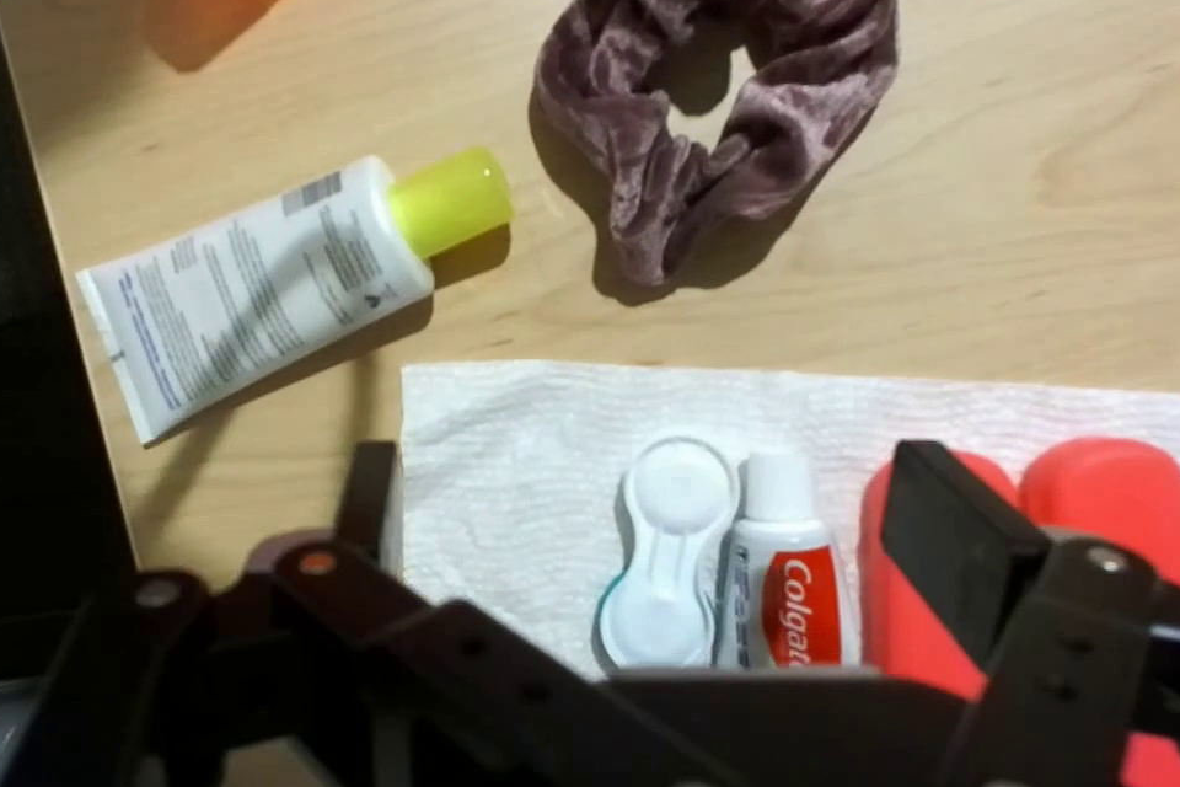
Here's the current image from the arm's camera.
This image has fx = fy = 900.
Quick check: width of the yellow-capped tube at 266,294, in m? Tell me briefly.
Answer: I'd put it at 0.041 metres.
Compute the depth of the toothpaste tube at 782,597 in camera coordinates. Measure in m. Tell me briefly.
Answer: I'd estimate 0.232 metres.
